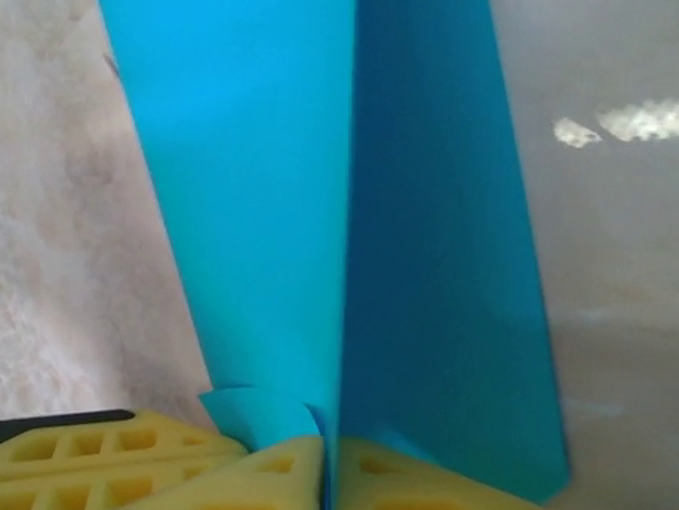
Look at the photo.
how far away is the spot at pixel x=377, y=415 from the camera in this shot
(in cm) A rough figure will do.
The spot at pixel x=377, y=415 sits about 10 cm away.
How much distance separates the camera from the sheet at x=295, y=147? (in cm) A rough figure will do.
The depth is 10 cm.
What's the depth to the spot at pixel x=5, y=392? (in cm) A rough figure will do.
Approximately 36 cm.
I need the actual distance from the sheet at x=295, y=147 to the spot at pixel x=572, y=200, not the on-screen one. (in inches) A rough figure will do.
My estimate is 2 in.
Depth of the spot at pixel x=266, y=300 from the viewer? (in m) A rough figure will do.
That's 0.12 m.
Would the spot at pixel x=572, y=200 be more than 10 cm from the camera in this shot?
no
